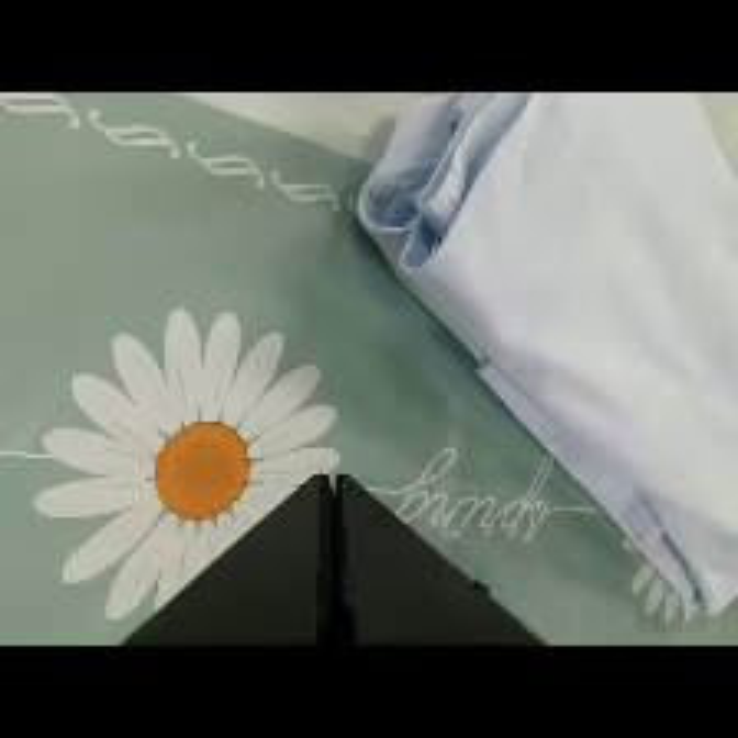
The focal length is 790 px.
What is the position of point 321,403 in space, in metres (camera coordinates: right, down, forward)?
(-0.009, 0.009, 0.321)

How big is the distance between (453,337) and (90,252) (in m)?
0.162

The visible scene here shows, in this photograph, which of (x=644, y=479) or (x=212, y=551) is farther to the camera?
(x=644, y=479)

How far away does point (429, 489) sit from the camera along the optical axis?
1.168 feet

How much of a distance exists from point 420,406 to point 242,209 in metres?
0.117

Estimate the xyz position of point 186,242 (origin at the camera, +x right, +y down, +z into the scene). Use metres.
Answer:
(-0.057, -0.051, 0.286)

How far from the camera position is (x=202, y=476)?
0.296 m

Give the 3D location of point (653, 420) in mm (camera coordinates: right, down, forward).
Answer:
(164, 20, 417)

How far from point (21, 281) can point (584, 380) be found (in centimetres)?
25.8

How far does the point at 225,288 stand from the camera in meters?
0.295

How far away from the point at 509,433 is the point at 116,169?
21.4 cm

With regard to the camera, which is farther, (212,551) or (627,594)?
(627,594)

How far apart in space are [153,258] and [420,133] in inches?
5.10

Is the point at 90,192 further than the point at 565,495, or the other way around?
the point at 565,495

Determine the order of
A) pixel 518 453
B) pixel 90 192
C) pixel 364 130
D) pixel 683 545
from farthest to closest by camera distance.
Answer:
pixel 683 545, pixel 518 453, pixel 364 130, pixel 90 192

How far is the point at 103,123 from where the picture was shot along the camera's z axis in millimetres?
267

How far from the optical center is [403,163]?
332mm

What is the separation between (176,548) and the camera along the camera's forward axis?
0.293 metres

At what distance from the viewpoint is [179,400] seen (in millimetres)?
289

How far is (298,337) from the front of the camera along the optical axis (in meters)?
0.313

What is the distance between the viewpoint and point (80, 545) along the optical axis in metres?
0.274

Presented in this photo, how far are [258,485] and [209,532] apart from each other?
1.02 inches

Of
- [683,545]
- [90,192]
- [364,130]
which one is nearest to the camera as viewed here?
[90,192]
